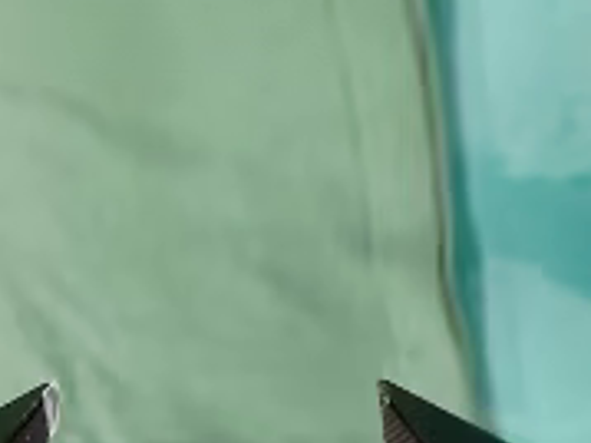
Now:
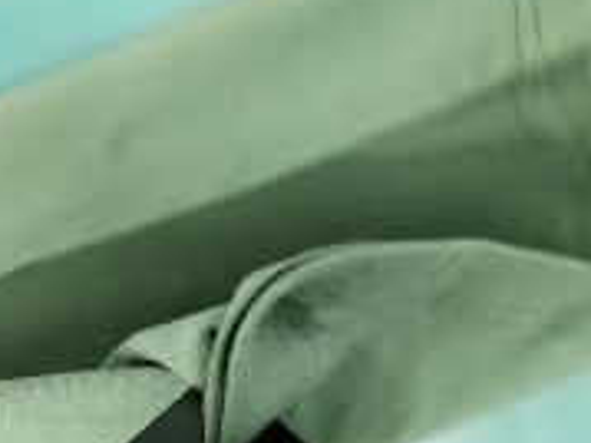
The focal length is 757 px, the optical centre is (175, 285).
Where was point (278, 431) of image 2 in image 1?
on the gripper
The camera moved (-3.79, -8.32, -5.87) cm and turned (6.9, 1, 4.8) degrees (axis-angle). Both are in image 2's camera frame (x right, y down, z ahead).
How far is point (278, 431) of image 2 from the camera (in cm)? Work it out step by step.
Same point in image 1: it moves with the camera, so can't triangulate
Depth ≈ 13.9 cm
